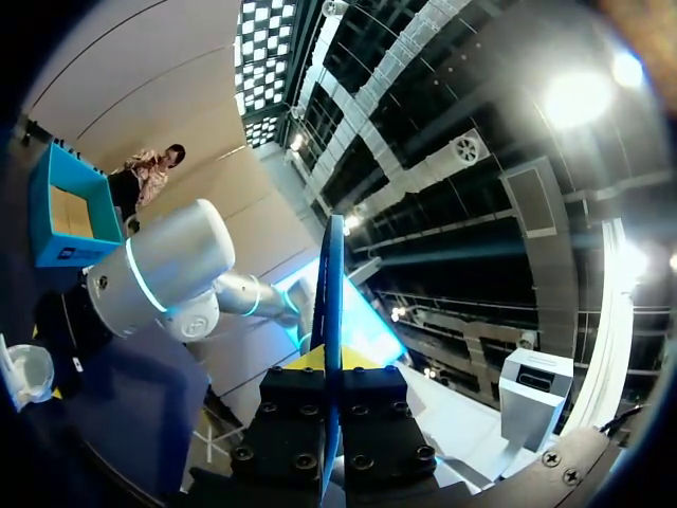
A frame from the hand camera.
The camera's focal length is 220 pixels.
Of the point at (238, 233) and the point at (340, 158), the one with the larger depth is the point at (340, 158).
Looking at the point at (385, 360) and the point at (237, 258), what sits nearer the lens is the point at (385, 360).
The point at (258, 227) has a depth from the camera of 2.24 metres.
As the crow flies, the point at (238, 233) to the point at (340, 158) is 4.14 metres.
From where the picture was taken, the point at (189, 101) is about 1.41 metres away.
In camera coordinates, the point at (270, 203) has a depth of 2.32 metres.
